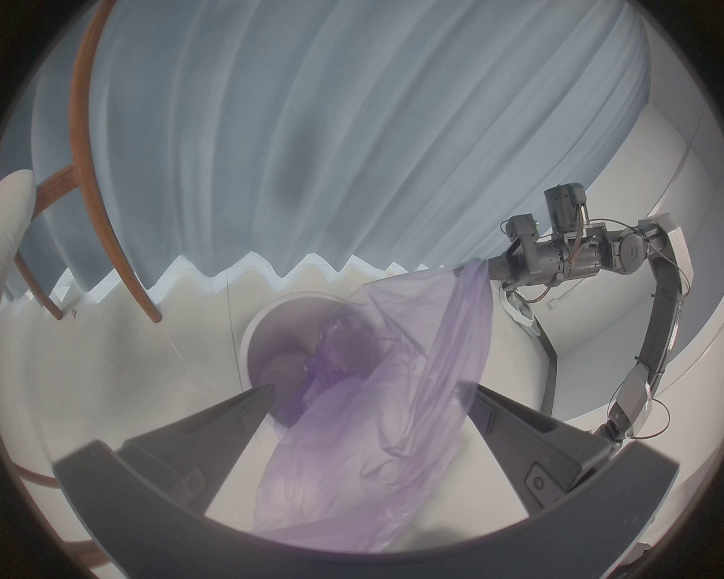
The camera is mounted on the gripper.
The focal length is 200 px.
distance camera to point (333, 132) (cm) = 28.4
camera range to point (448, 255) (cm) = 96.7
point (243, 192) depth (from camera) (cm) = 36.0
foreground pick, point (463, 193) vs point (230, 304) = point (230, 304)
